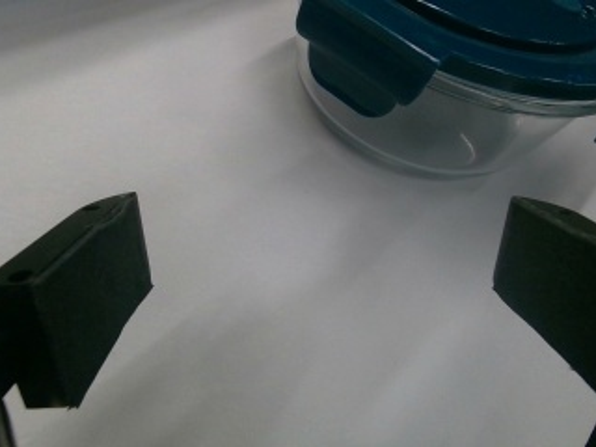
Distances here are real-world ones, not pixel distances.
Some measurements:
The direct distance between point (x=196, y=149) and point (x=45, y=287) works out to 11.5 cm.
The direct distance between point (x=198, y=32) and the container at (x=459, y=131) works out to 14.5 cm.
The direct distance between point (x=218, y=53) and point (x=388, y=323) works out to 15.6 cm.
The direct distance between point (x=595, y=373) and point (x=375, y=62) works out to 9.8 cm.
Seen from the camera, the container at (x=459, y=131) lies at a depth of 20.5 cm.
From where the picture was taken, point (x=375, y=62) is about 12.5 cm away.
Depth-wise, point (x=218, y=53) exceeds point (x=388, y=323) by 6.5 cm.
